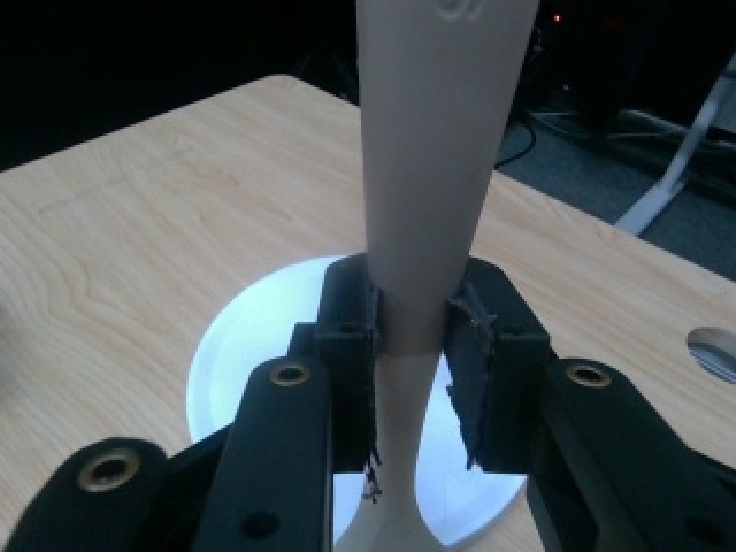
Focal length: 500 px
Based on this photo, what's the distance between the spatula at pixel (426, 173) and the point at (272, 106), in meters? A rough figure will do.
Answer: 0.54 m
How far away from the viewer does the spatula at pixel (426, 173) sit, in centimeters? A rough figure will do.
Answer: 7 cm
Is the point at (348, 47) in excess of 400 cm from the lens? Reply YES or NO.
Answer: NO
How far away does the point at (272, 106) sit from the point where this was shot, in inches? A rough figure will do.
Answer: 22 in
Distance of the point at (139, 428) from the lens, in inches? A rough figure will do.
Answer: 11 in
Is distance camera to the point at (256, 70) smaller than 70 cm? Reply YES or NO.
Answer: NO
